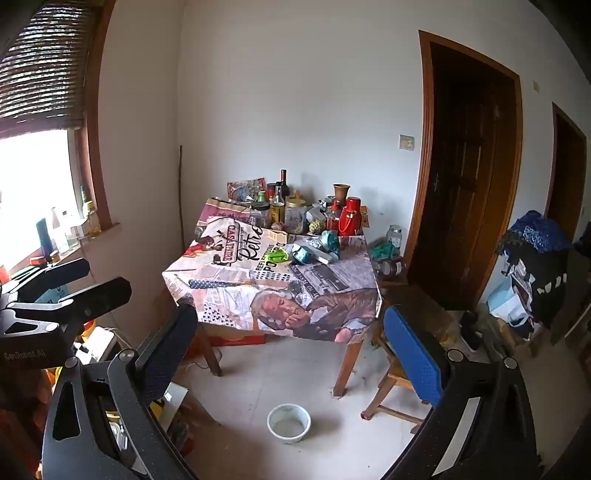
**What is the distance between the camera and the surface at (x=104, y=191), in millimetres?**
788 millimetres.

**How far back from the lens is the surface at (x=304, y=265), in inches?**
33.0 inches.

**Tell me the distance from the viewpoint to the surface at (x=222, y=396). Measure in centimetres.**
98.0 centimetres.

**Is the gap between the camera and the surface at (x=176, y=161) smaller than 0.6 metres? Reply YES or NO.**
NO.

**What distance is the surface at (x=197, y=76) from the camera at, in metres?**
1.066 metres.

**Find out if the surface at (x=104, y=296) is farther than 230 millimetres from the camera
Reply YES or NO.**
NO.

